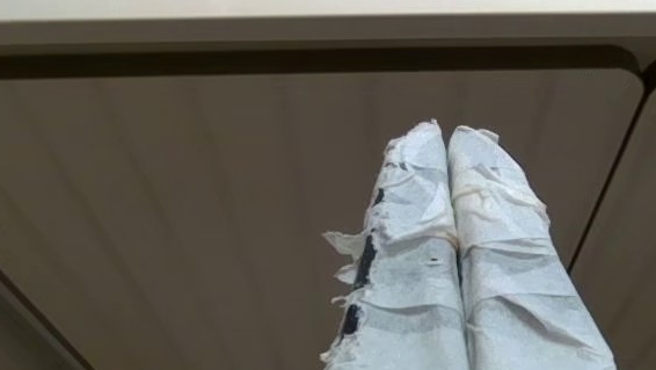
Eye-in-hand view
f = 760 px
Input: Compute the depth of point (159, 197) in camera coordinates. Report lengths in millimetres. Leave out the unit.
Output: 484
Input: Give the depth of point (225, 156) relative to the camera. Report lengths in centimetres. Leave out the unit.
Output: 44.3
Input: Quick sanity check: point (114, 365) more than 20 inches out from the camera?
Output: Yes
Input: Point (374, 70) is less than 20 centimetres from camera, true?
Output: No
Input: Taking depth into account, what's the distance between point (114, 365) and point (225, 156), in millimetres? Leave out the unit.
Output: 383
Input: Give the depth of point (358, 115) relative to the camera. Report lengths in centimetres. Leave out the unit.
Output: 40.8
